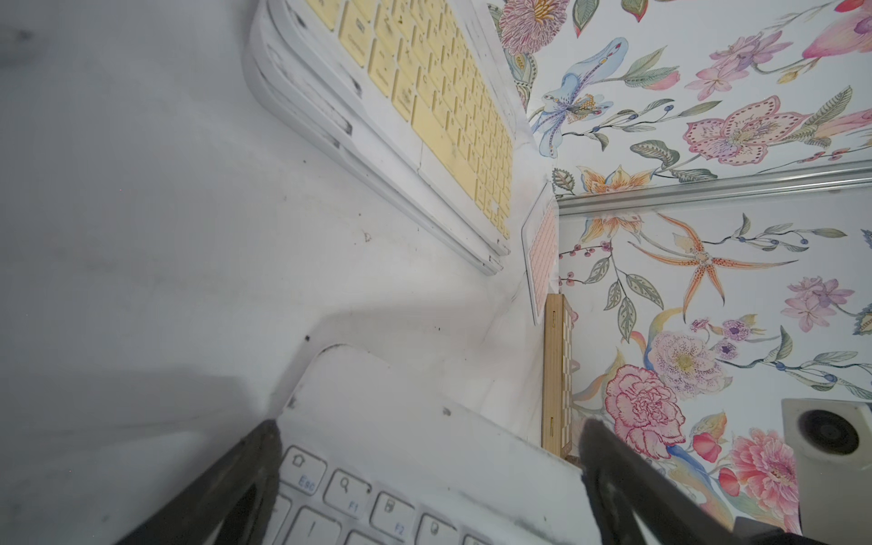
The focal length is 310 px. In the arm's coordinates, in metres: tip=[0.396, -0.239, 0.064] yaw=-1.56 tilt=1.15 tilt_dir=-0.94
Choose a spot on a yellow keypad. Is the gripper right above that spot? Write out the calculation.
Yellow keypad: pixel (401, 38)
Going straight down, the gripper lands at: (318, 409)
Gap right in the picture ≈ 0.026 m
Gap up in the picture ≈ 0.156 m
Picture right, in the arm's axes = (cos(yaw), sin(yaw)) = (cos(-1.56), sin(-1.56)) = (0.011, -1.000)
Picture up, in the arm's axes = (-sin(yaw), cos(yaw)) = (1.000, 0.011)
Move = gap right × picture right + gap up × picture up = 0.026 × (0.011, -1.000) + 0.156 × (1.000, 0.011) = (0.156, -0.024) m
Goal = tip + move = (0.396, -0.239) + (0.156, -0.024) = (0.552, -0.263) m
Length of the move = √(0.156² + (-0.024)²) = 0.158 m
Lined up (within 0.02 m)? 0.158 ≥ 0.02, so no
